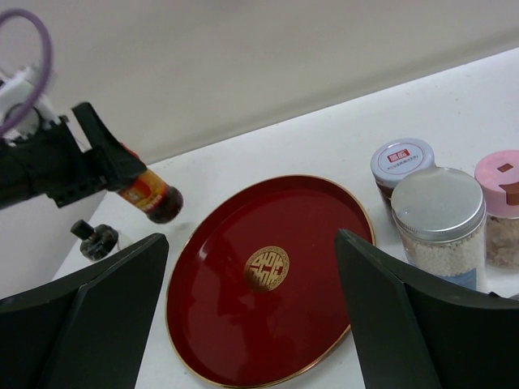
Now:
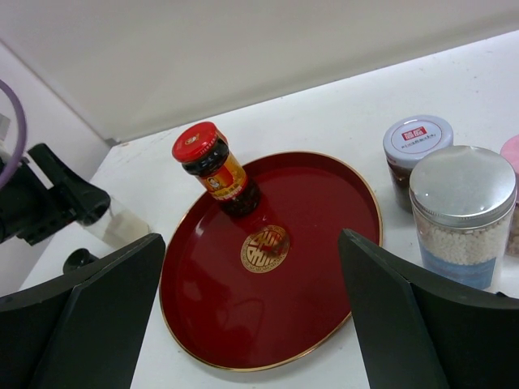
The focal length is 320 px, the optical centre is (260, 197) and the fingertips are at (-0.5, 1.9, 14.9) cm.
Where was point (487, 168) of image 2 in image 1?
[457, 186]
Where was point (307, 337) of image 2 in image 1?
[309, 352]
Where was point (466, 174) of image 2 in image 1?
[440, 193]
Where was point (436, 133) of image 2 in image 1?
[418, 154]
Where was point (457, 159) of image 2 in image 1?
[432, 179]
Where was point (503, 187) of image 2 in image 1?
[472, 203]
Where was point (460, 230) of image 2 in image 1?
[439, 244]
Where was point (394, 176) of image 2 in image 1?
[383, 195]
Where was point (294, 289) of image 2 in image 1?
[295, 307]
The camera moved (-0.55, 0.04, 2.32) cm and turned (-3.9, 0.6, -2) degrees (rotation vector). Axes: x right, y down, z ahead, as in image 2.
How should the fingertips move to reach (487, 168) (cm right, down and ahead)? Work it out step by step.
Same point in image 1: (457, 186)
Lens distortion: small
With the camera's turn undone = (457, 186) rotated by (3.9, -0.6, 2) degrees = (454, 171)
Parallax in x = 454 − 487 = -33 px
Pixels from centre = 454 − 260 = 194 px
Depth = (focal length × move right − pixels from centre × move ahead) / parallax = (320 × (-0.55) − 194 × 2.32) / (-33) = (-176 − 450.08) / (-33) = -626.08 / (-33) = 19.0 cm
Right of the camera ≈ 13.7 cm
Down from the camera ≈ -1.8 cm
Offset = (right, down, depth) − fingertips = (13.7, -1.8, 19.0) − (-0.5, 1.9, 14.9) = (14.2, -3.7, 4.1) cm
Between the fingers? no
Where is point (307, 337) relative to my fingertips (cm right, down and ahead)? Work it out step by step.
Same point in image 1: (309, 352)
Lens distortion: small, but there's too little parallax to triangulate reliably
Estimated depth ≈ 31.5 cm
Right of the camera = (x − centre x) × depth / focal length = (307 − 260) × 31.5 / 320 = 4.6 cm
Down from the camera = (y − centre y) × depth / focal length = (337 − 197) × 31.5 / 320 = 13.8 cm
Offset = (right, down, depth) − fingertips = (4.6, 13.8, 31.5) − (-0.5, 1.9, 14.9) = (5.1, 11.9, 16.6) cm
Between the fingers? no
